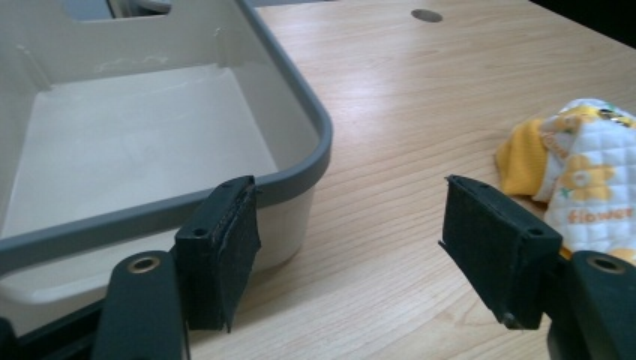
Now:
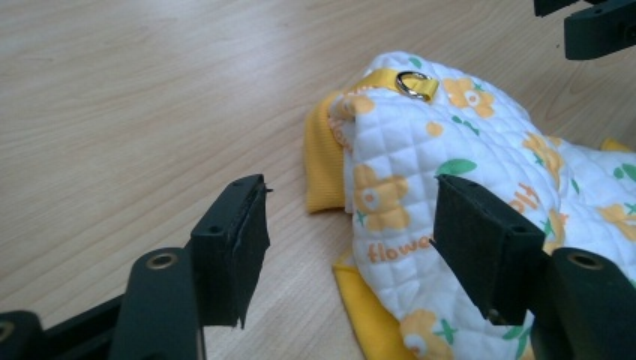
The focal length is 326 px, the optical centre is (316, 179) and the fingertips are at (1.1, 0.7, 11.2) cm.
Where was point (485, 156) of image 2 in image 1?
out of view
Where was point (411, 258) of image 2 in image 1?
[604, 225]
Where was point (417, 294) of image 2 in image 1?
[608, 249]
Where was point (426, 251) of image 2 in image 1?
[620, 220]
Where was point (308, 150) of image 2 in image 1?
[513, 151]
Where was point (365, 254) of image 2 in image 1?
[564, 217]
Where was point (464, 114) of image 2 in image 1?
out of view
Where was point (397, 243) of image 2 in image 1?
[597, 210]
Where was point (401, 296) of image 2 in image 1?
[592, 249]
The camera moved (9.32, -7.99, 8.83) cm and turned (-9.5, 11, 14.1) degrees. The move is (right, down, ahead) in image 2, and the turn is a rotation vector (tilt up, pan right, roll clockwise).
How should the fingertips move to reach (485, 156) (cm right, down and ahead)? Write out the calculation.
Match in image 1: out of view, so can't triangulate
Depth by eye ≈ 12.3 cm
Right of the camera = (x − centre x) × depth / focal length = (485 − 316) × 12.3 / 326 = 6.4 cm
Down from the camera = (y − centre y) × depth / focal length = (156 − 179) × 12.3 / 326 = -0.9 cm
Offset = (right, down, depth) − fingertips = (6.4, -0.9, 12.3) − (1.1, 0.7, 11.2) = (5.3, -1.6, 1.1) cm
Between the fingers? no
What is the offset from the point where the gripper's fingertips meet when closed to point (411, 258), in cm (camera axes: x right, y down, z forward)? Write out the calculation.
Match in image 1: (604, 225)
Lens distortion: small
Corrected for the turn = (604, 225) rotated by (9.5, -11, -14.1) degrees = (506, 113)
Shift in y = 113 − 258 = -145 px
Pixels from centre = 113 − 179 = -66 px
Depth = (focal length × move down − pixels from centre × move ahead) / shift = (326 × (-7.99) − (-66) × 8.83) / (-145) = (-2604.74 − (-582.78)) / (-145) = -2021.96 / (-145) = 13.9 cm
Right of the camera = (x − centre x) × depth / focal length = (411 − 316) × 13.9 / 326 = 4.1 cm
Down from the camera = (y − centre y) × depth / focal length = (258 − 179) × 13.9 / 326 = 3.4 cm
Offset = (right, down, depth) − fingertips = (4.1, 3.4, 13.9) − (1.1, 0.7, 11.2) = (3.0, 2.7, 2.7) cm
Between the fingers? no
